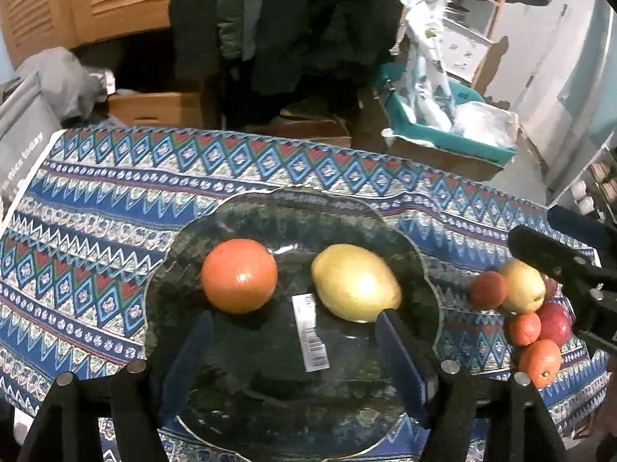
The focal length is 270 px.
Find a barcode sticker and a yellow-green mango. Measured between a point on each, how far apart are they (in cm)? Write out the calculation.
Barcode sticker: at (309, 332), depth ~ 23.9 cm
Yellow-green mango: at (356, 288), depth ~ 20.9 cm
Difference across the image ~ 5.8 cm
Depth difference = 23.9 - 20.9 = 3.0 cm
Distance = sqrt(difference across the image**2 + depth difference**2) = sqrt(5.8**2 + 3.0**2) = 6.5 cm
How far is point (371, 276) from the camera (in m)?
0.214
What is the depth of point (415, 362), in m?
0.075
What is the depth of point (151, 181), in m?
0.306
